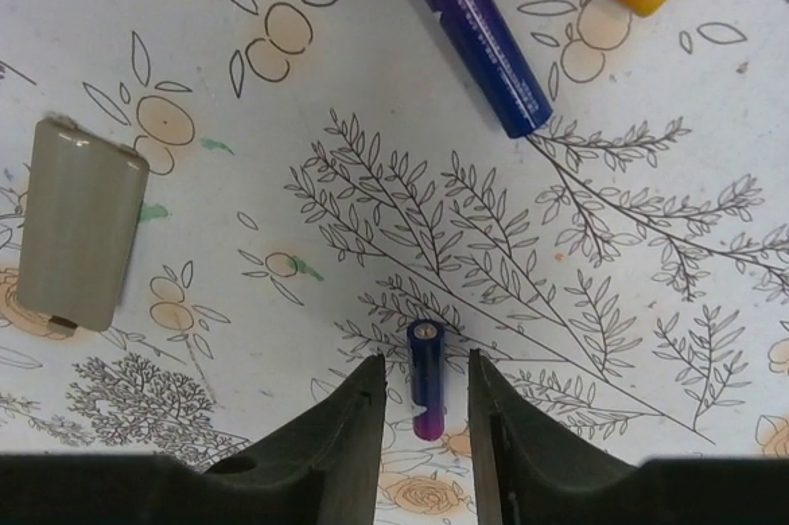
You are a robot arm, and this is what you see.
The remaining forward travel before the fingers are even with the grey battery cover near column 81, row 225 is 0.015 m.
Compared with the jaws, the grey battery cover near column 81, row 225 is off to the left.
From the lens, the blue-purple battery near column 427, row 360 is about 0.149 m away.
